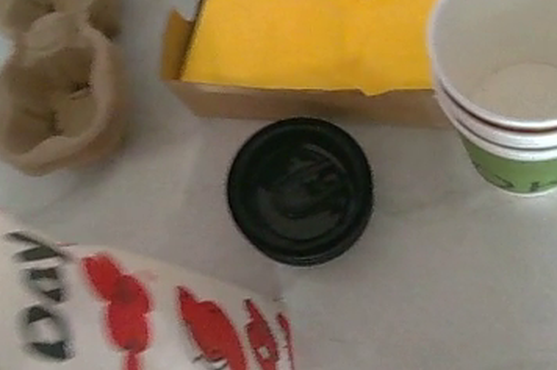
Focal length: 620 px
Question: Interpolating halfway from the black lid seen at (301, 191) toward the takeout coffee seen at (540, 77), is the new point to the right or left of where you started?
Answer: right

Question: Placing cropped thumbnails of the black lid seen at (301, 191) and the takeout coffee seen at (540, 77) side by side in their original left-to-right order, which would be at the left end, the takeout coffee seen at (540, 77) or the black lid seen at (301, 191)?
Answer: the black lid

